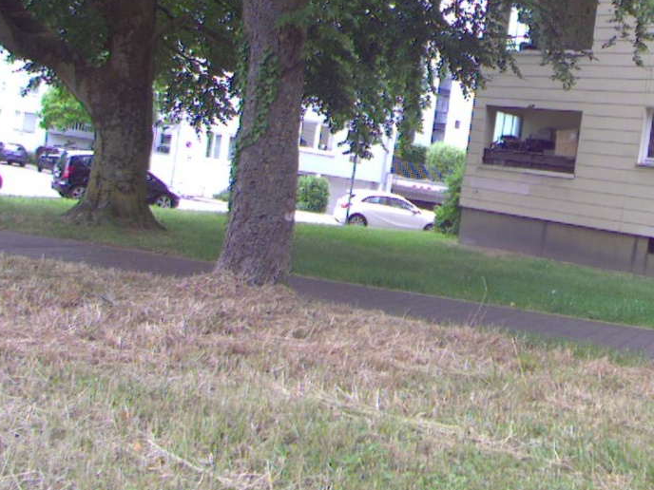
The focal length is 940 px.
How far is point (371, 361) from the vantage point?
20.1ft

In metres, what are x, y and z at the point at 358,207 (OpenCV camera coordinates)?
(1.18, -1.25, 32.52)

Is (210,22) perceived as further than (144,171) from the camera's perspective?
Yes

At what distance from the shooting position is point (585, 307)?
1154 cm

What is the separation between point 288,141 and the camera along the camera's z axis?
8.07m

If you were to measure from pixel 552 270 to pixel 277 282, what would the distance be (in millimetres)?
10535

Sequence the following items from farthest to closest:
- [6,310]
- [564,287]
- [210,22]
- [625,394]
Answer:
[210,22]
[564,287]
[6,310]
[625,394]

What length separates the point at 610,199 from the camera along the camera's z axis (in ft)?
62.6

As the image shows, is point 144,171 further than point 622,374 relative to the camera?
Yes

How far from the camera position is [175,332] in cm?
665

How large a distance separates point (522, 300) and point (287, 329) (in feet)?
18.2

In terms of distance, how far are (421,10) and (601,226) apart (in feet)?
26.2

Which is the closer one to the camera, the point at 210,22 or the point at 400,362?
the point at 400,362

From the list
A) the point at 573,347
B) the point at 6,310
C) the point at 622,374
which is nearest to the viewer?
the point at 622,374

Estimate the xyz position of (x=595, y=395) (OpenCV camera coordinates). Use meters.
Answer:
(1.73, 0.93, 5.87)

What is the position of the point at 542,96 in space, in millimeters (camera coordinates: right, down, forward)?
(4856, -3235, 20661)

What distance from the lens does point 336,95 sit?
58.9 ft

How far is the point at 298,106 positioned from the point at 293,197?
2.42ft

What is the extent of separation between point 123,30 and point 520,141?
10.5 metres

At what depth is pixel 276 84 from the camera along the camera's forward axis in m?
7.98

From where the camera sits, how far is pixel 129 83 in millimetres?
16235

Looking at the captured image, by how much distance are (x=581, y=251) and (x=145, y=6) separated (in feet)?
32.5

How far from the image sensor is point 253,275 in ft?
26.5
